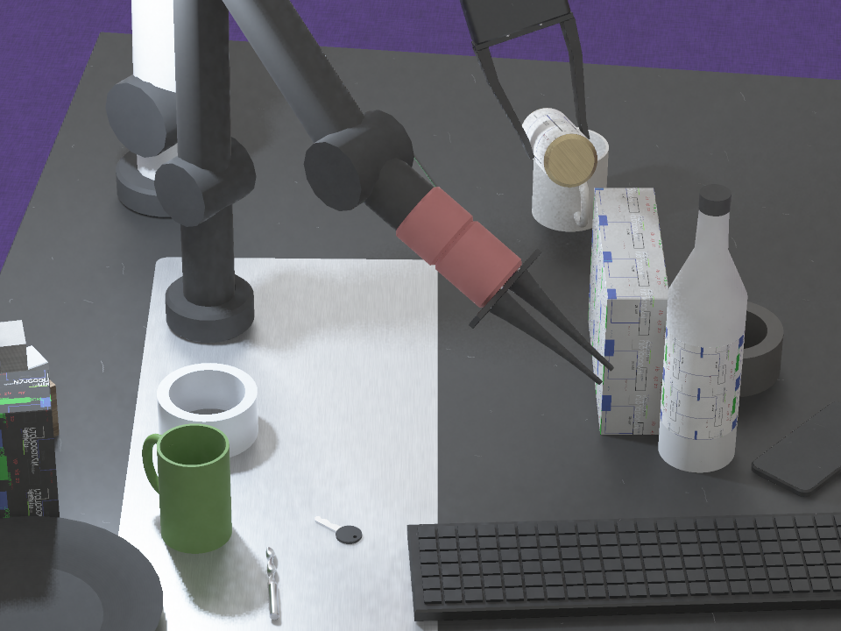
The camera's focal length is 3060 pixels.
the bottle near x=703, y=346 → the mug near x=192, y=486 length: 0.51 m
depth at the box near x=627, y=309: 2.98 m
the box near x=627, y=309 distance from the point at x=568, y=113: 0.65 m
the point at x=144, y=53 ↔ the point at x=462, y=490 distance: 0.65 m
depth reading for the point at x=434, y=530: 2.91 m
